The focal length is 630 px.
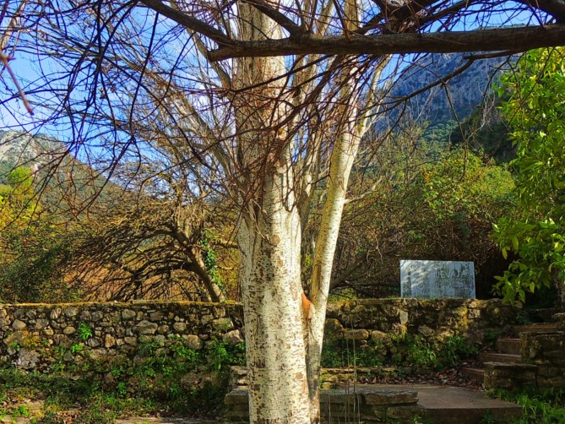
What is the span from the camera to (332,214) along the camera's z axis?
18.4 ft

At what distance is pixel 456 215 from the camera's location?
1140 cm

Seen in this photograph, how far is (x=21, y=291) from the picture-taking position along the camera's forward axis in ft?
33.5

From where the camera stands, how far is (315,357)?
560 centimetres

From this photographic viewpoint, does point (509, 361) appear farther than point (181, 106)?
Yes

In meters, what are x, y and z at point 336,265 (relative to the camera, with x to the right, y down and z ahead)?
(1.02, 1.01, 11.87)

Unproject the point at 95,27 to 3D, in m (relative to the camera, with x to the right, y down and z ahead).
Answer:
(-0.79, -0.78, 2.66)

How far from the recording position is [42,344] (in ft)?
28.5

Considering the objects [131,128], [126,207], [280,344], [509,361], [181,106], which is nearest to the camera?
[131,128]

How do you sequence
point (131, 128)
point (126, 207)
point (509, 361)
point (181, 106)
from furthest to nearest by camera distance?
point (126, 207) → point (509, 361) → point (181, 106) → point (131, 128)

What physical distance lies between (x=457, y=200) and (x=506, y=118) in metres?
4.21

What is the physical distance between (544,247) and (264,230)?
112 inches

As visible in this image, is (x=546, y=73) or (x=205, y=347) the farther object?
(x=205, y=347)

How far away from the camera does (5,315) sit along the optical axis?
8790 mm

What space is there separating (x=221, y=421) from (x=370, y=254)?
562 centimetres

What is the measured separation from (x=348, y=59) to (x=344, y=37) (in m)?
0.63

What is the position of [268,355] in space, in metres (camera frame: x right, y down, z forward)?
(-0.10, 1.10, 4.87)

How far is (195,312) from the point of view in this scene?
8684mm

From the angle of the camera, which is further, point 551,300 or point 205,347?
point 551,300

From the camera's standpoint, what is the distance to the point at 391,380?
340 inches

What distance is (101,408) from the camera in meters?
7.74

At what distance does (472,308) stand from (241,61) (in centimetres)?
618

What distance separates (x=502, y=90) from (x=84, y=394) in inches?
250
